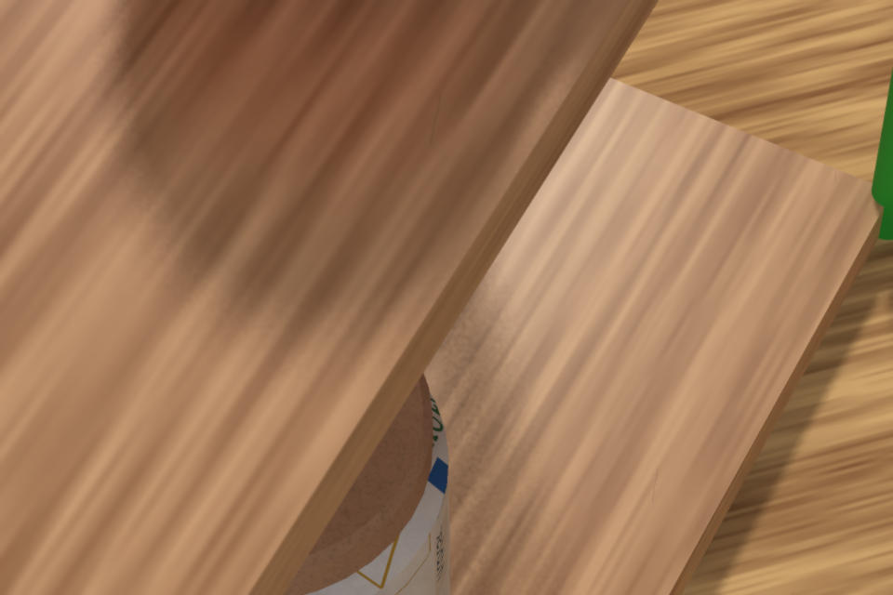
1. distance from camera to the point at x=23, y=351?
Approx. 531mm.
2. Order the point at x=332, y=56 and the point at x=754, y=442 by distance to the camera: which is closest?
The point at x=332, y=56.
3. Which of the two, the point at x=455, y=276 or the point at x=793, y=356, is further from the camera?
The point at x=793, y=356.
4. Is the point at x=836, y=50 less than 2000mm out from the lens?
Yes.
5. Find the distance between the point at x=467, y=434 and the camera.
Approx. 876mm.
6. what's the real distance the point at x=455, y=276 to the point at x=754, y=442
Approx. 347mm.
